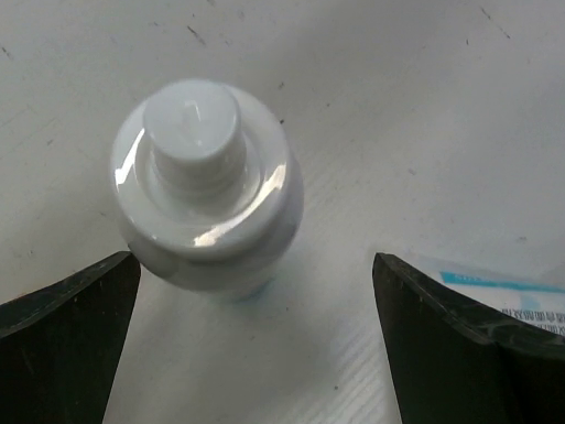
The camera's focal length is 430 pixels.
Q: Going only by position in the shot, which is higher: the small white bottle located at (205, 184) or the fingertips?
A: the small white bottle located at (205, 184)
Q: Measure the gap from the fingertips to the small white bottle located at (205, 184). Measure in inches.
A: 3.2
